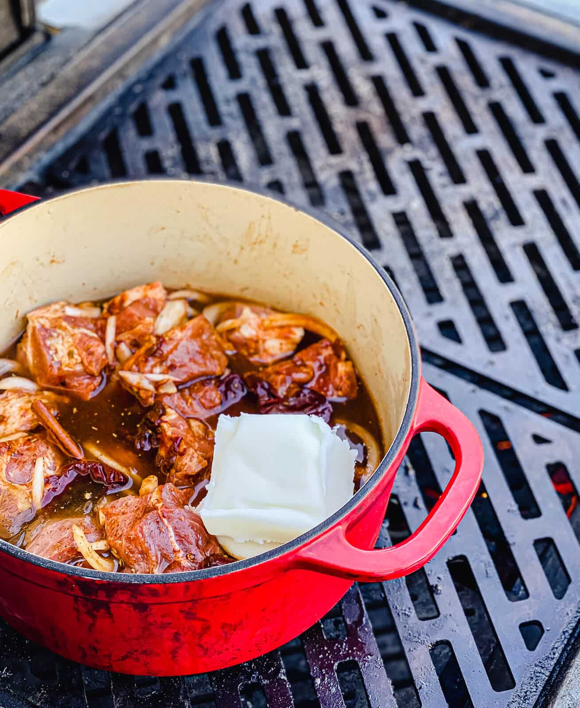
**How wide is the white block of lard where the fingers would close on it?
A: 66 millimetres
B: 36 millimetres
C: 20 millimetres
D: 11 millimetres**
A

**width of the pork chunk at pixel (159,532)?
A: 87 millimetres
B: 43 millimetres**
B

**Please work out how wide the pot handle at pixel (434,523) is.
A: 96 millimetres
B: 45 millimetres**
B

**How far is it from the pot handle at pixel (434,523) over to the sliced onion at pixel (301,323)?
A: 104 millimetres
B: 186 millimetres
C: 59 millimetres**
B

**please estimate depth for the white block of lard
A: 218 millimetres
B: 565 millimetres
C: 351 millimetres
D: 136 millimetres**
B

